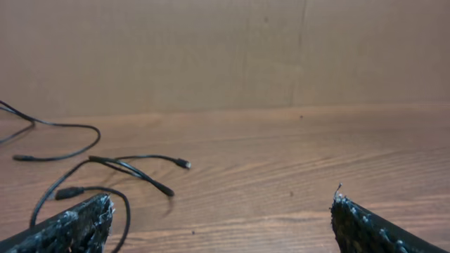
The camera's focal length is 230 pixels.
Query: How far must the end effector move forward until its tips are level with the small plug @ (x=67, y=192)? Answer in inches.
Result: 7.4 in along the approach axis.
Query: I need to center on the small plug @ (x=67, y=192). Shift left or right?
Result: Looks like left.
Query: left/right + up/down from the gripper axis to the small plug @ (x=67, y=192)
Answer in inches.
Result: Move the gripper 9.2 in to the left and 6.5 in down.
